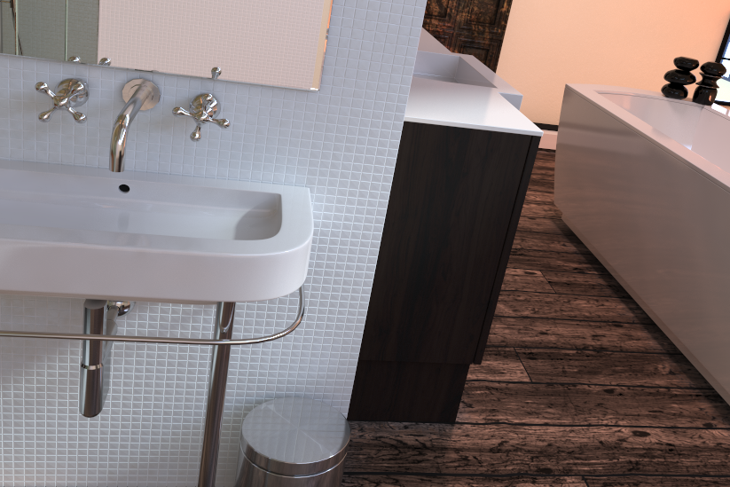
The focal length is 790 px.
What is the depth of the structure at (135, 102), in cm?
127.1
